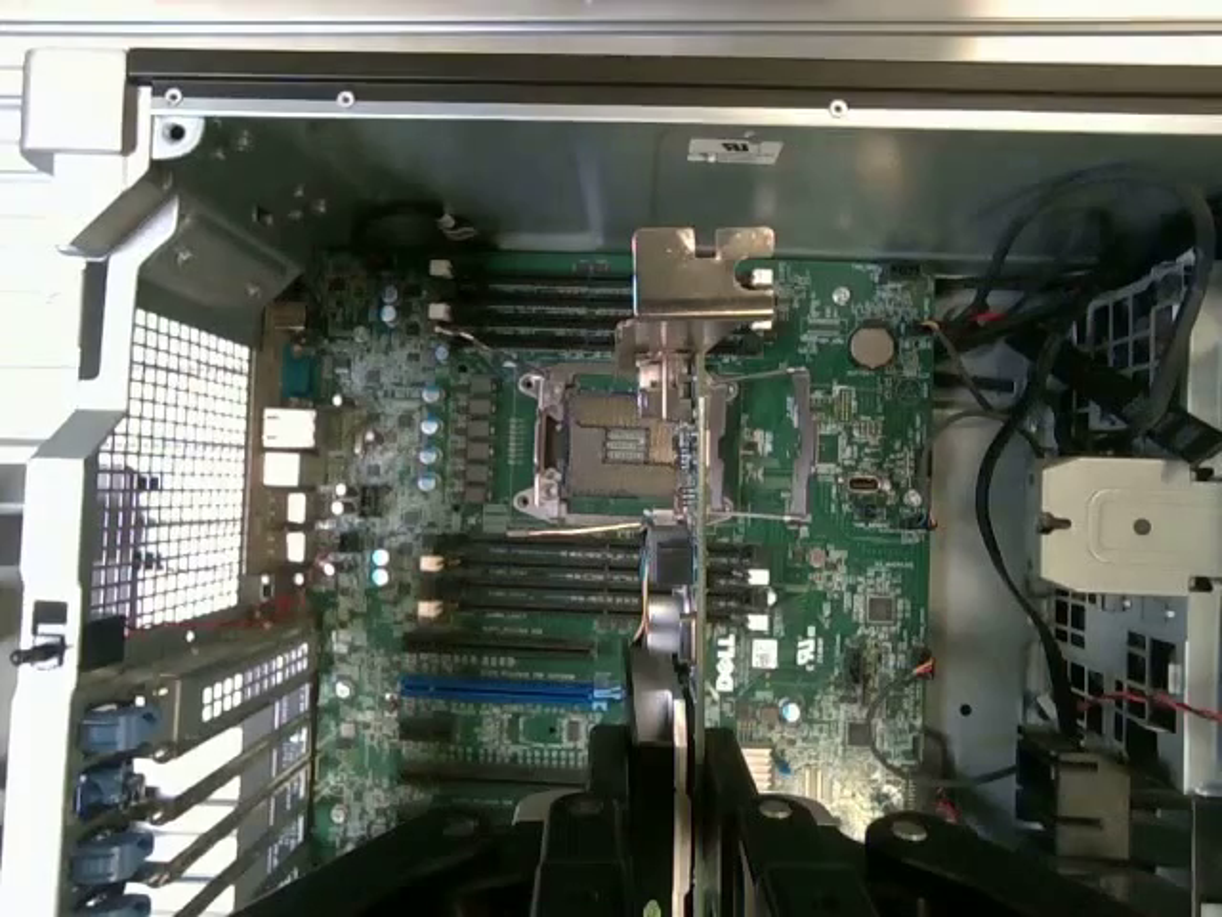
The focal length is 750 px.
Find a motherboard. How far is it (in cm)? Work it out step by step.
Position in the image: (482, 425)
Edge pixels: (313, 555), (927, 538)
Size in the image = √((927 − 313)² + (555 − 538)²) = 614 px
Actual size ≈ 28.9 cm
Depth = focal length × actual size ÷ size in the image = 750 × 28.9 ÷ 614 = 35.3 cm
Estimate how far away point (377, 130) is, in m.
0.226
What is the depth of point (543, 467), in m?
0.354
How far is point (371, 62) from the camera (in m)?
0.212
